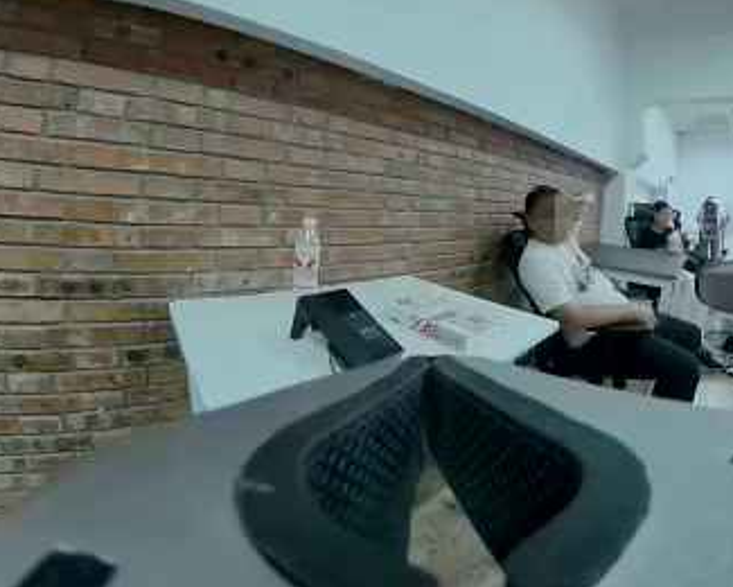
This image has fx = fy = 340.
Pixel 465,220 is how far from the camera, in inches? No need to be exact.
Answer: Around 57 in
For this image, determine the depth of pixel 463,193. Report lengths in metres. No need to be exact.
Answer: Around 1.39 m
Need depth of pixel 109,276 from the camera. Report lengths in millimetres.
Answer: Around 754 mm
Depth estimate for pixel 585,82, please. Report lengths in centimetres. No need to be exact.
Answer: Around 169 cm
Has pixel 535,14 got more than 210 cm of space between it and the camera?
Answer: Nope
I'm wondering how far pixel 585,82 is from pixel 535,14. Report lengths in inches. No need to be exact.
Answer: Around 31 in
